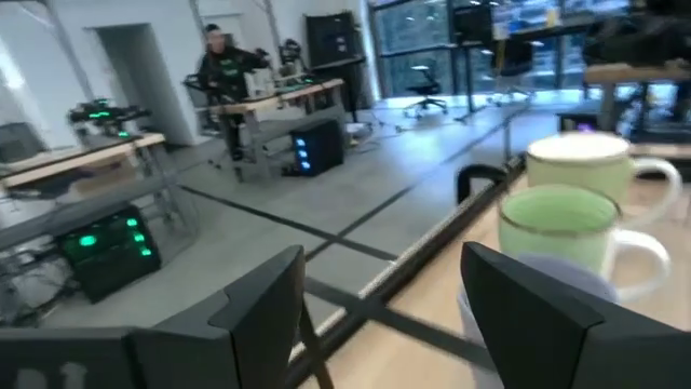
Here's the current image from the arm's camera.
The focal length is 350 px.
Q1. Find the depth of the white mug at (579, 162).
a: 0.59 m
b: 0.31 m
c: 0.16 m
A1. b: 0.31 m

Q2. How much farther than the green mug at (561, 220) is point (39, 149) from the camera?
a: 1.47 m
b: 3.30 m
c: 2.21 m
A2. c: 2.21 m

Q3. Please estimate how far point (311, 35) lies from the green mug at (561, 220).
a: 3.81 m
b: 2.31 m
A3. a: 3.81 m

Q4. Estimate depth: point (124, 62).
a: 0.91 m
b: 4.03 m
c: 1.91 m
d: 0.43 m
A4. b: 4.03 m

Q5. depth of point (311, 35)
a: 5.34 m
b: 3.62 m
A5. b: 3.62 m

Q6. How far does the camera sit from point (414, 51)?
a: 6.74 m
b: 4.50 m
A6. b: 4.50 m

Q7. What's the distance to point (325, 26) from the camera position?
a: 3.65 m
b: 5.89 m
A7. a: 3.65 m

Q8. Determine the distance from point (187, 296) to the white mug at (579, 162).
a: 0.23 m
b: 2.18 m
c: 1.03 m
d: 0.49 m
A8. b: 2.18 m

